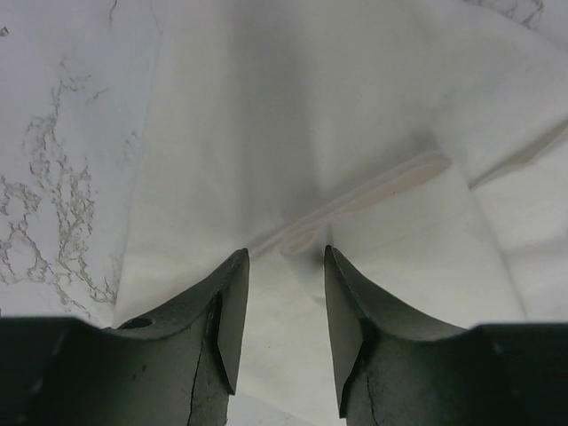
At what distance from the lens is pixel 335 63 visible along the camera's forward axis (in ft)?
0.410

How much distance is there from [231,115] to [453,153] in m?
0.091

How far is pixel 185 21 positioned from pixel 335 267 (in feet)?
0.324

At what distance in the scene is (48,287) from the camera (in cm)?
16.7

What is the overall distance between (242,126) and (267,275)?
2.79 inches

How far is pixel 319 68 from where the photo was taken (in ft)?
0.412

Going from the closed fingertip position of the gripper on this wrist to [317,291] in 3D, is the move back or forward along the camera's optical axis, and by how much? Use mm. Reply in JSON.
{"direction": "forward", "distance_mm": 22}

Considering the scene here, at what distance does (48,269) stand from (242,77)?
5.04 inches

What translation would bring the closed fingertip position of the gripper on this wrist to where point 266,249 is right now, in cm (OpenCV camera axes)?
(-0.8, -0.2, 0.9)

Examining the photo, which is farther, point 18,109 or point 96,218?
point 96,218

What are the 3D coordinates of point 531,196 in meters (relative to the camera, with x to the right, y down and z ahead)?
(0.107, -0.008, 0.152)

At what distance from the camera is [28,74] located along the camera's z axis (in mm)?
123

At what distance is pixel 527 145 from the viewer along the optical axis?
0.142 m

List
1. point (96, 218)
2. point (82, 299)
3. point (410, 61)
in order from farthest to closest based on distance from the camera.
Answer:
point (82, 299)
point (96, 218)
point (410, 61)

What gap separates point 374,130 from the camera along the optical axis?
13.7 cm

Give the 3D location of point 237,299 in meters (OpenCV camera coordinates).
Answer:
(-0.017, 0.028, 0.116)

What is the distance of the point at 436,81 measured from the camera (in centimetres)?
12.9

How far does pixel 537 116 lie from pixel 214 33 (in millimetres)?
128

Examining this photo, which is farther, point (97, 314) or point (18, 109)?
point (97, 314)

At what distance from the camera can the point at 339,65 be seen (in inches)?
4.94

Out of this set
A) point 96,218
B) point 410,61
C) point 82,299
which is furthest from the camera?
point 82,299

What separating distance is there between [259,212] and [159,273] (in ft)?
0.191

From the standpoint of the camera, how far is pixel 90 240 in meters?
0.156

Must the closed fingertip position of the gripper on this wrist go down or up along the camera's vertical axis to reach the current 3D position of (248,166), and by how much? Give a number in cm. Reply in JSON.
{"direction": "up", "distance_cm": 3.8}

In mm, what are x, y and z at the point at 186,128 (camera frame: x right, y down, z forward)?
(-39, -33, 134)

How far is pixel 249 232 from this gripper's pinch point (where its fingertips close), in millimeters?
20
